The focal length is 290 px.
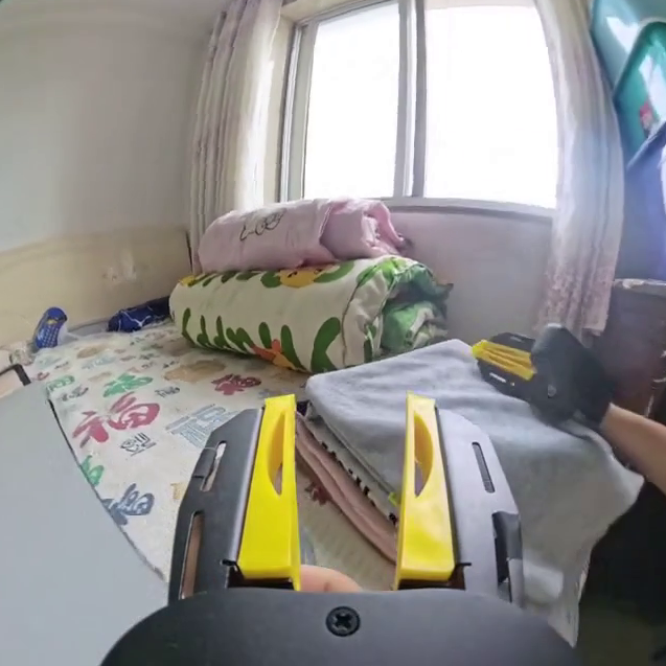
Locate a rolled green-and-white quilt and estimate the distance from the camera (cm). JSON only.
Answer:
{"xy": [305, 308], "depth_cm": 115.2}

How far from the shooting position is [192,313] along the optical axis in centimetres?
165.5

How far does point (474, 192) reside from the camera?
5.913ft

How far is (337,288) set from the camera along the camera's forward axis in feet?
3.662

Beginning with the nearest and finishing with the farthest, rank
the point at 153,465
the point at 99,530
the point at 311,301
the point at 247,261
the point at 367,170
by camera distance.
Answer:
the point at 99,530 < the point at 153,465 < the point at 311,301 < the point at 247,261 < the point at 367,170

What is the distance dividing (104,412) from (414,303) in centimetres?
141.1

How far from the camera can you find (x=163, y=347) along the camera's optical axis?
1.796m

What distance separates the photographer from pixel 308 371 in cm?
123.2

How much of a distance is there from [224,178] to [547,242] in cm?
255.6

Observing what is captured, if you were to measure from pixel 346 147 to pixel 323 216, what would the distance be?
5.199 ft

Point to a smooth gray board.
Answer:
[13,528]

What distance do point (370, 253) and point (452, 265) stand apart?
0.700 meters

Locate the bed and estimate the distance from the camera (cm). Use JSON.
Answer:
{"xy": [148, 423], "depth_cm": 86.9}

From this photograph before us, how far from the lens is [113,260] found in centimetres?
264.6

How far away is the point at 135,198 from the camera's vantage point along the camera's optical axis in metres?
2.735

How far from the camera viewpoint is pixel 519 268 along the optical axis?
56.80 inches

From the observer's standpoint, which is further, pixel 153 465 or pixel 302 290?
pixel 302 290

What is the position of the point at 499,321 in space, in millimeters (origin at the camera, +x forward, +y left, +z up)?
(1552, -955, 98)

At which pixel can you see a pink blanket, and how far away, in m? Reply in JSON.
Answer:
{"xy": [295, 233], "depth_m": 1.346}

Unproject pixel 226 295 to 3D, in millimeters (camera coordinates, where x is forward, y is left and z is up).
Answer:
(1496, 553, 208)

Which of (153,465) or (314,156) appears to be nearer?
(153,465)

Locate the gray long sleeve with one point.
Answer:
(548, 476)
